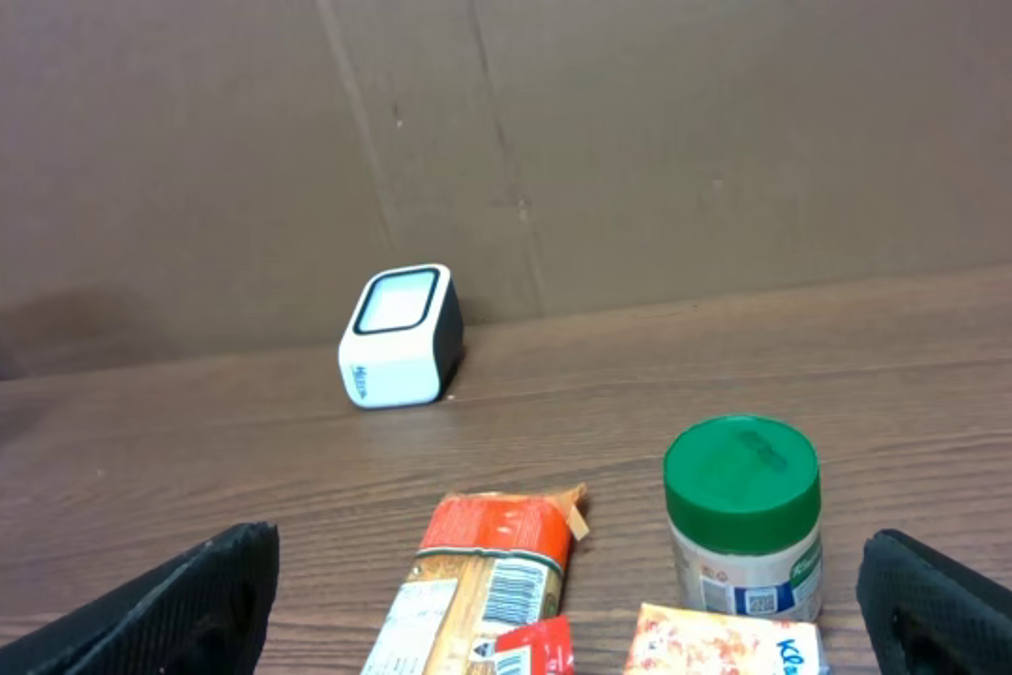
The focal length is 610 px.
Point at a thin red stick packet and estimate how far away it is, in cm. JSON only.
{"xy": [525, 644], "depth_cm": 25.8}
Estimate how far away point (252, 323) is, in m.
0.735
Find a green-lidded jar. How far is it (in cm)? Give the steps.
Pixel: (741, 462)
Edge pixels: (740, 415), (745, 613)
Size in the image = √((745 − 740)² + (613 − 415)²) = 198 px
Actual size ≈ 8.5 cm
Depth = focal length × actual size ÷ size in the image = 610 × 8.5 ÷ 198 = 26.2 cm
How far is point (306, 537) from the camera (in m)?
0.402
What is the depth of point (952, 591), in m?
0.073
